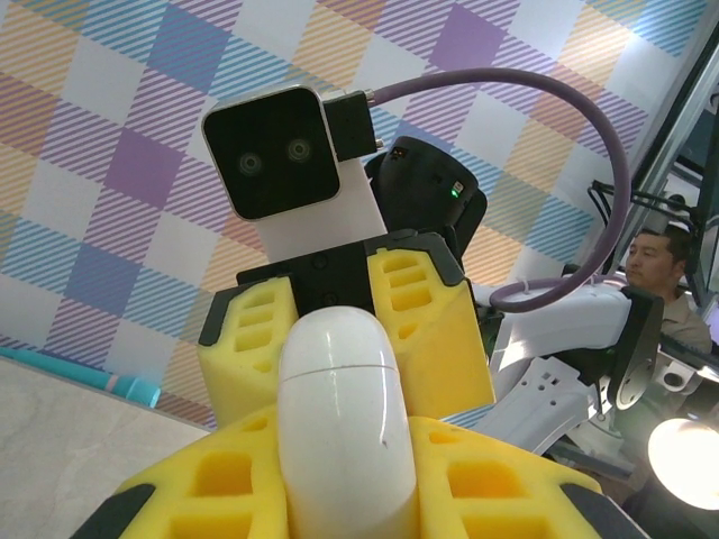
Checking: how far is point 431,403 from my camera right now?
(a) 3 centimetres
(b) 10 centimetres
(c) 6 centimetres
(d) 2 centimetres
(b)
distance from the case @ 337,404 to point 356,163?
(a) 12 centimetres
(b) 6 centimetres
(a)
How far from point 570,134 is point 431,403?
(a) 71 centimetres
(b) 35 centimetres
(a)
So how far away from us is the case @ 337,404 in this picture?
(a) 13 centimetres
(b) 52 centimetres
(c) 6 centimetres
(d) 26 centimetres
(c)
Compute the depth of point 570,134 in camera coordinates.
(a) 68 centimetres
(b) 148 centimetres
(a)
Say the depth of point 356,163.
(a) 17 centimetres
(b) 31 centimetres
(a)
